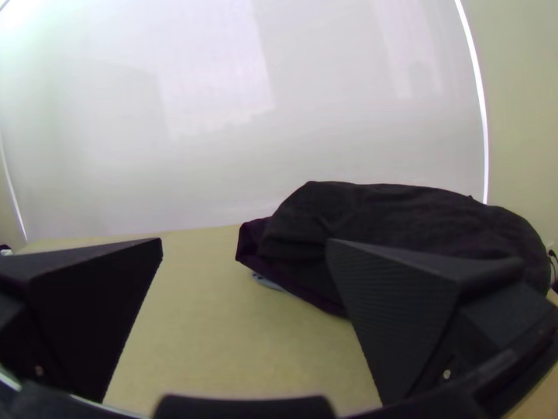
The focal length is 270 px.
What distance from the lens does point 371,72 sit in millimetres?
570

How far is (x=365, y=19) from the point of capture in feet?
1.716

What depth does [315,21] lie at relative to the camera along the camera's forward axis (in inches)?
21.04

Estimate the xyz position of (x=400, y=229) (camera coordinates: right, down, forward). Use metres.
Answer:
(0.114, 0.021, 0.231)

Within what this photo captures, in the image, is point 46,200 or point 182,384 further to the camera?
point 46,200

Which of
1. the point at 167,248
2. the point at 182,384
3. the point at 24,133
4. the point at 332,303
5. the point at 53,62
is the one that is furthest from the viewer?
the point at 24,133

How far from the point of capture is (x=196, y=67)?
588 mm

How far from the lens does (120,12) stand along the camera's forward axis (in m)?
0.526

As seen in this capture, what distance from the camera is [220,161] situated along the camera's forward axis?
66.5cm

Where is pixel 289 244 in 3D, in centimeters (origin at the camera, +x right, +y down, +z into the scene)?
(1.2, 4.0, 30.3)

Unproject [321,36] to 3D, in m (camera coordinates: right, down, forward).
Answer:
(0.116, -0.416, 0.547)

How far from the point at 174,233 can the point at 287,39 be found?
1.776 ft

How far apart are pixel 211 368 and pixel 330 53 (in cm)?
65.9

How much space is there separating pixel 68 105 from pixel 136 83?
301 mm

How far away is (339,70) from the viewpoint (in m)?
0.575

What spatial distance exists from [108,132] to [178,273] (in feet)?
1.766

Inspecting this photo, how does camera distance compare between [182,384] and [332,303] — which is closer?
[182,384]

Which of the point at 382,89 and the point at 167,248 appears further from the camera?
the point at 382,89

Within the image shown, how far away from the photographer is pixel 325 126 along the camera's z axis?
2.047ft

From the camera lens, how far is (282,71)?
0.585 meters

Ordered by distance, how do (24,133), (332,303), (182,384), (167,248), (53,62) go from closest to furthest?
1. (182,384)
2. (332,303)
3. (167,248)
4. (53,62)
5. (24,133)

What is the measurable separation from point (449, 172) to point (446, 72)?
275 millimetres

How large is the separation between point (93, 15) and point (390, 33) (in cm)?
90.6
